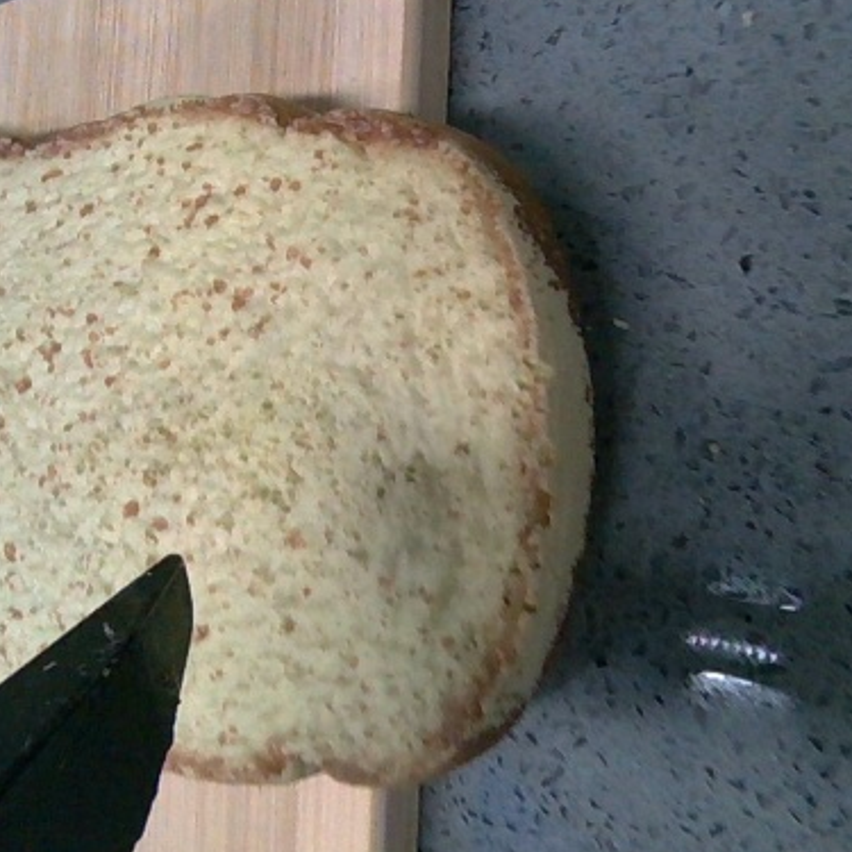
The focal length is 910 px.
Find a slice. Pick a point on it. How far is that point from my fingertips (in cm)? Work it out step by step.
Where the fingertips would meet: at (540, 582), depth ≈ 10.0 cm
Slice: at (253, 335), depth ≈ 13.8 cm
Ahead = object depth − fingertip depth = 13.8 − 10.0 = 3.8 cm
Right of the fingertips ≈ -4.1 cm
Down from the fingertips ≈ -2.9 cm
Total distance = √(ahead² + right² + down²) = √(3.8² + (-4.1)² + (-2.9)²) = 6.3 cm
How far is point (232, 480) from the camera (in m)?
0.139
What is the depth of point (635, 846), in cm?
13.9
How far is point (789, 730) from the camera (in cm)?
13.0
